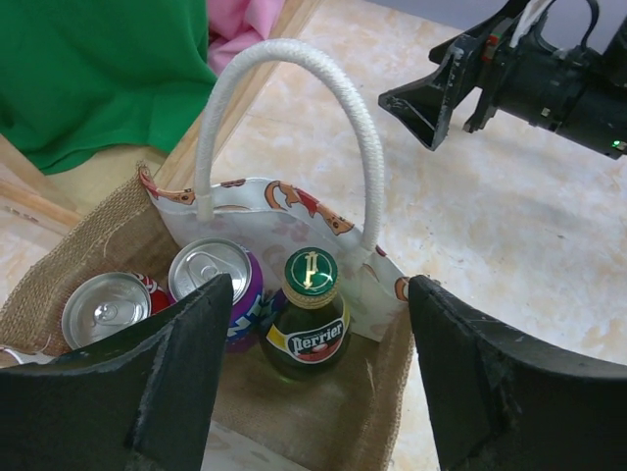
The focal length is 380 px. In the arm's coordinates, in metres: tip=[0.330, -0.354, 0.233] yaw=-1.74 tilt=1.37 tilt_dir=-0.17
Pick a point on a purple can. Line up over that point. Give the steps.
Purple can: pixel (242, 312)
Where the gripper would land: (322, 334)
Gap right in the image ≈ -0.054 m
Gap up in the image ≈ 0.022 m
Image right, in the arm's axes = (cos(yaw), sin(yaw)) = (cos(-1.74), sin(-1.74)) = (-0.168, -0.986)
Image up, in the arm's axes = (-sin(yaw), cos(yaw)) = (0.986, -0.168)
Move = gap right × image right + gap up × image up = -0.054 × (-0.168, -0.986) + 0.022 × (0.986, -0.168) = (0.031, 0.050) m
Target = tip + move = (0.330, -0.354) + (0.031, 0.050) = (0.361, -0.304) m
Distance to move = √(0.031² + 0.050²) = 0.059 m
Lined up before the move (within 0.02 m)? 0.059 ≥ 0.02, so no
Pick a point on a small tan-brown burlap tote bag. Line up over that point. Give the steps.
Small tan-brown burlap tote bag: pixel (98, 226)
Where the gripper would land: (322, 334)
Gap right in the image ≈ -0.137 m
Gap up in the image ≈ 0.062 m
Image right, in the arm's axes = (cos(yaw), sin(yaw)) = (cos(-1.74), sin(-1.74)) = (-0.168, -0.986)
Image up, in the arm's axes = (-sin(yaw), cos(yaw)) = (0.986, -0.168)
Move = gap right × image right + gap up × image up = -0.137 × (-0.168, -0.986) + 0.062 × (0.986, -0.168) = (0.084, 0.125) m
Target = tip + move = (0.330, -0.354) + (0.084, 0.125) = (0.414, -0.229) m
Distance to move = √(0.084² + 0.125²) = 0.151 m
Lined up before the move (within 0.02 m)? 0.151 ≥ 0.02, so no
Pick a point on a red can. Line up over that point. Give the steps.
Red can: pixel (110, 310)
Where the gripper would land: (322, 334)
Gap right in the image ≈ -0.132 m
Gap up in the image ≈ 0.017 m
Image right, in the arm's axes = (cos(yaw), sin(yaw)) = (cos(-1.74), sin(-1.74)) = (-0.168, -0.986)
Image up, in the arm's axes = (-sin(yaw), cos(yaw)) = (0.986, -0.168)
Move = gap right × image right + gap up × image up = -0.132 × (-0.168, -0.986) + 0.017 × (0.986, -0.168) = (0.039, 0.127) m
Target = tip + move = (0.330, -0.354) + (0.039, 0.127) = (0.369, -0.227) m
Distance to move = √(0.039² + 0.127²) = 0.133 m
Lined up before the move (within 0.02 m)? 0.133 ≥ 0.02, so no
